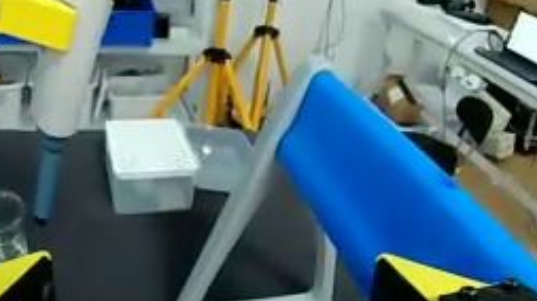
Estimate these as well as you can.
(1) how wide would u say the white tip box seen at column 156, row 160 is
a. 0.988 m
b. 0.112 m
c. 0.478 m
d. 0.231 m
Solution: b. 0.112 m
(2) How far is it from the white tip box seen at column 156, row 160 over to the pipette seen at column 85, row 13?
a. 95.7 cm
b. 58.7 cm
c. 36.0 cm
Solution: c. 36.0 cm
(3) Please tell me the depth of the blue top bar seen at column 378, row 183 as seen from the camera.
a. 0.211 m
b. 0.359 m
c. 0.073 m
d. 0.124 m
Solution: a. 0.211 m
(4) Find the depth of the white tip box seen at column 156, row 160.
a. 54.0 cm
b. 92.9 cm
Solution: a. 54.0 cm
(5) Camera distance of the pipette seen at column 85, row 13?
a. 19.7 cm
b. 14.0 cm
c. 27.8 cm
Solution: a. 19.7 cm
